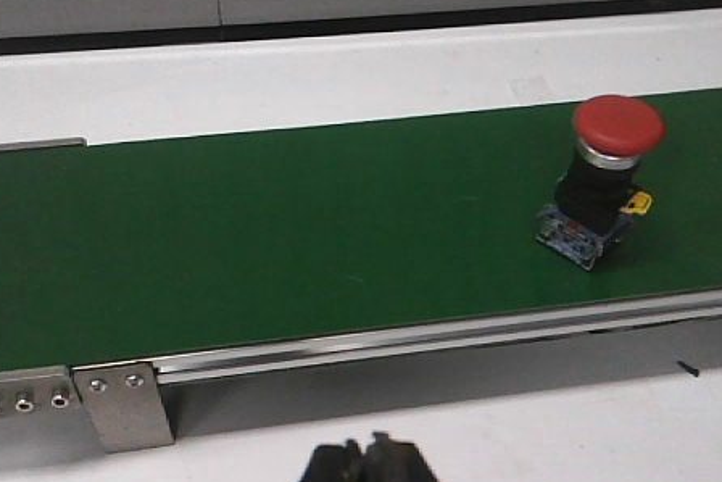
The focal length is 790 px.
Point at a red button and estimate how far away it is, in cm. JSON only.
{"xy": [618, 124], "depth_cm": 34.3}
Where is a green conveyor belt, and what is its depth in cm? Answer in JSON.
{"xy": [153, 249], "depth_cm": 38.8}
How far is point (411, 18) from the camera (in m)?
0.64
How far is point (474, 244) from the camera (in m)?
0.39
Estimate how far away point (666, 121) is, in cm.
45.9
